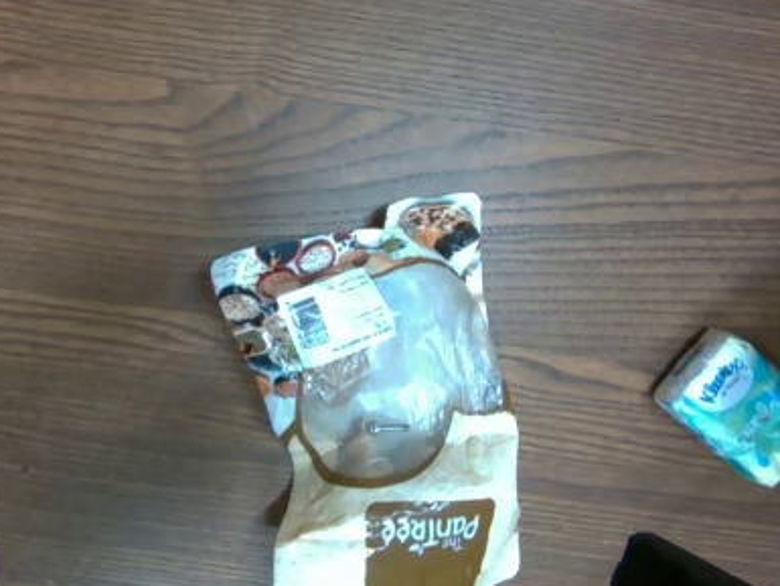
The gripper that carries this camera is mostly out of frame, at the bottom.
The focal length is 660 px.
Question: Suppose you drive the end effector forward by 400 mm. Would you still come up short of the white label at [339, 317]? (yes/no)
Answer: No.

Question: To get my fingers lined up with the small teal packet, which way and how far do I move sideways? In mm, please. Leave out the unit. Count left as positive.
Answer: -226

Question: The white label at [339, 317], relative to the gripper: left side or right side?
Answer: right

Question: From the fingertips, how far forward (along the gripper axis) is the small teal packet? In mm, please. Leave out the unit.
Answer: 226

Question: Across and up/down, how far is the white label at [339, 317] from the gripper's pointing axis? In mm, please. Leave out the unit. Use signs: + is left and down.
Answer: -19, 63

